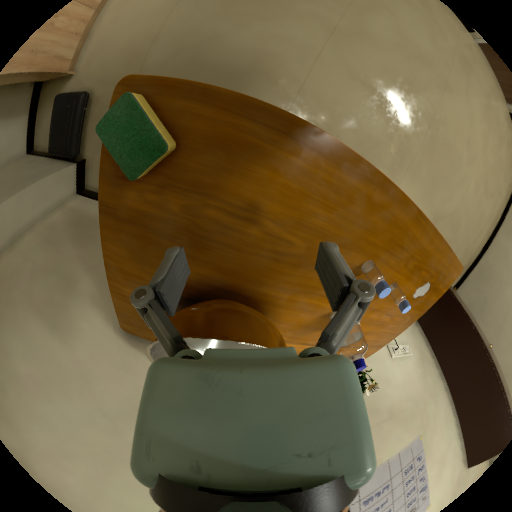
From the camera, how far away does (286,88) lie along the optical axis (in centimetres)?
62.5

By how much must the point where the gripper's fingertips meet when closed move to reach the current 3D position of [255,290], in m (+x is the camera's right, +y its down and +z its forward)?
(0.002, 0.060, 0.196)

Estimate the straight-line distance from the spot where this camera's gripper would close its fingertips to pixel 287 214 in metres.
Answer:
0.132

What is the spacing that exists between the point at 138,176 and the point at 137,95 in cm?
10.0

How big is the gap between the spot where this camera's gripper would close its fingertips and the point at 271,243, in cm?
14.1

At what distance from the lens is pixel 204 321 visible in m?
0.234

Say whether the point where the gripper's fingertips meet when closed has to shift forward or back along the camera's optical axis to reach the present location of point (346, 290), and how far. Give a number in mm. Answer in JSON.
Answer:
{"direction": "back", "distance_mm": 40}

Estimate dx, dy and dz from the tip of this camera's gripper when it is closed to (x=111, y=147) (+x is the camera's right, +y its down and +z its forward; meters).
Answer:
(-0.163, -0.126, 0.012)

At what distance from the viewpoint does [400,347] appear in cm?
89.3

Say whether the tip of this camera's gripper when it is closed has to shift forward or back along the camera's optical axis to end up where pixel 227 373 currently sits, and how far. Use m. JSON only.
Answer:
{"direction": "back", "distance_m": 0.089}

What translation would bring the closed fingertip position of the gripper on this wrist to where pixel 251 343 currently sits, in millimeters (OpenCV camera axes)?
(-2, 104, 75)

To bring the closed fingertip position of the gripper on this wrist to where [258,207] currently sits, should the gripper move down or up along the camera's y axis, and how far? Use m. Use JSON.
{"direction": "up", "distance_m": 0.063}

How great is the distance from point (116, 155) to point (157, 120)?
6.2cm

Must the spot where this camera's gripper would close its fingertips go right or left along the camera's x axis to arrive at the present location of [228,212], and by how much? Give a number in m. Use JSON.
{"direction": "left", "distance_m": 0.033}

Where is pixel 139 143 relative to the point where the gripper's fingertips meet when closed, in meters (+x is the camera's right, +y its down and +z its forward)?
(-0.122, -0.122, 0.016)

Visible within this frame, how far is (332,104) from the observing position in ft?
2.165

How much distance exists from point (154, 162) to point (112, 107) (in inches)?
3.62

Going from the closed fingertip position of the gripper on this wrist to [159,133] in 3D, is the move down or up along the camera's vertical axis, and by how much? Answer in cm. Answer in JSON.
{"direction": "up", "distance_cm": 12.9}

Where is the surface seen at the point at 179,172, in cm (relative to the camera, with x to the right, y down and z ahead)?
(-9.5, -10.3, 20.6)

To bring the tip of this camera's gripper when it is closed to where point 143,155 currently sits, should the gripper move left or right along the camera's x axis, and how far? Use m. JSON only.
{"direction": "left", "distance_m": 0.119}
